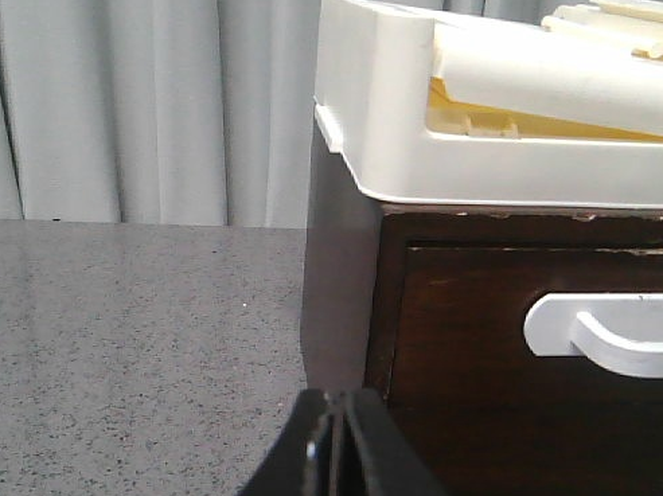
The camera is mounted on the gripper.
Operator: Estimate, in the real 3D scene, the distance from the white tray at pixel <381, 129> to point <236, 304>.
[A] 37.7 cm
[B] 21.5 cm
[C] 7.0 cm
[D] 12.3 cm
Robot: A
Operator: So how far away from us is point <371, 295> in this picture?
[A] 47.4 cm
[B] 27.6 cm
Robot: B
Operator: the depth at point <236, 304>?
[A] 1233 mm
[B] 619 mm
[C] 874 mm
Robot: B
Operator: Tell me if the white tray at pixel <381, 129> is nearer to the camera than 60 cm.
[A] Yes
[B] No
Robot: A
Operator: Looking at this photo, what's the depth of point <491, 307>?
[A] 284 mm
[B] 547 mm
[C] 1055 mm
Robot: A
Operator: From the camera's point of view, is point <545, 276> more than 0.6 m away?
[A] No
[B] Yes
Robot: A
